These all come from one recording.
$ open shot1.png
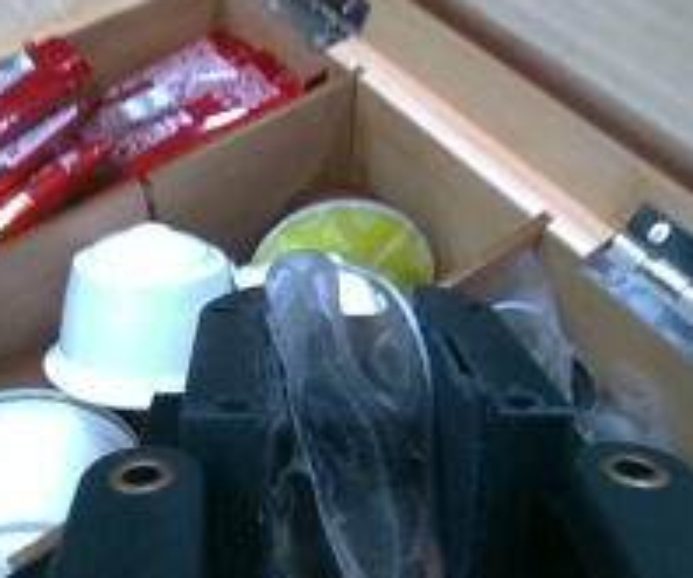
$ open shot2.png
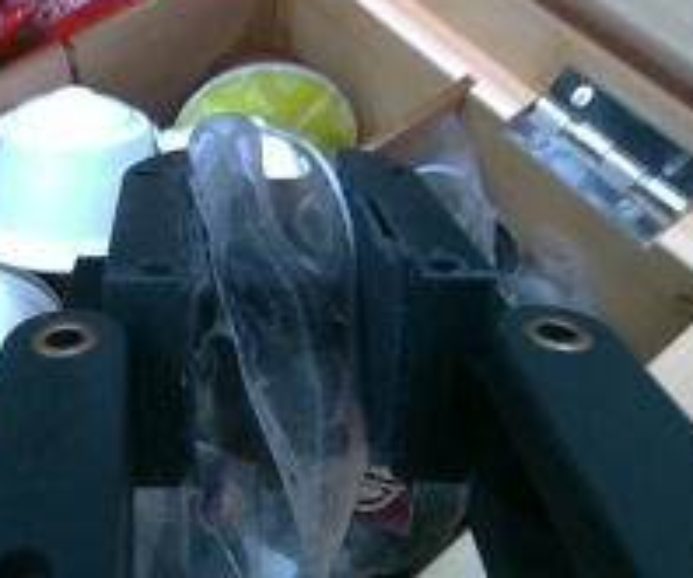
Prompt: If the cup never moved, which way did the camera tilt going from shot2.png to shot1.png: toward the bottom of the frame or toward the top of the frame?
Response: Toward the top of the frame

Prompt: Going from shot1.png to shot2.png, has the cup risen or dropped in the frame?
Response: Risen

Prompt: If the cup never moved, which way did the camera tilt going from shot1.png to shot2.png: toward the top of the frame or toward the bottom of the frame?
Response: Toward the bottom of the frame

